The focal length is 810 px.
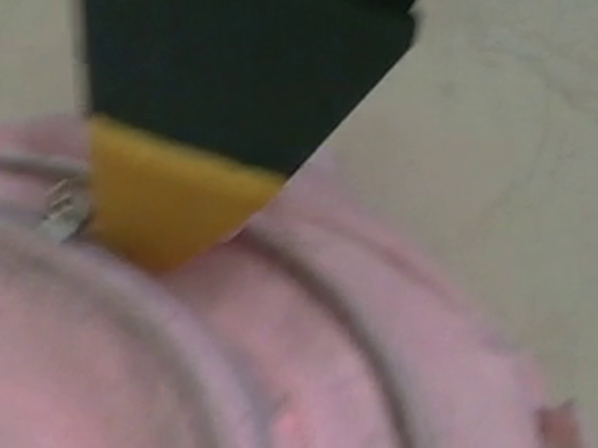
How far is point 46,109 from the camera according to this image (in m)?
0.436

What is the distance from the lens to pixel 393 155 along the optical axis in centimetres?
34.9

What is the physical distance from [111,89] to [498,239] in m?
0.212

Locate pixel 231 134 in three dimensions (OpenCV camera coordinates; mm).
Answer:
(-11, -14, 130)

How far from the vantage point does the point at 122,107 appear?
0.126 metres

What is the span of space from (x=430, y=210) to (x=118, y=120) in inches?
8.43

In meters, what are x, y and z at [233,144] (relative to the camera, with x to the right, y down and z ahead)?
(-0.011, -0.012, 0.130)

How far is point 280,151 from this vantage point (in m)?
0.132

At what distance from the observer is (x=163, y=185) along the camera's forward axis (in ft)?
0.445

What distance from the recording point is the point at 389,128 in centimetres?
36.0

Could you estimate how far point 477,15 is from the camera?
38.9cm

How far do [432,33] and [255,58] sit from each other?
281mm

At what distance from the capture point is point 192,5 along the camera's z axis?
11.9 cm

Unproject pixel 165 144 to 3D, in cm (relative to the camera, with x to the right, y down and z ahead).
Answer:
(-2.1, -1.3, 12.9)

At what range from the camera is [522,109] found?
0.347 metres
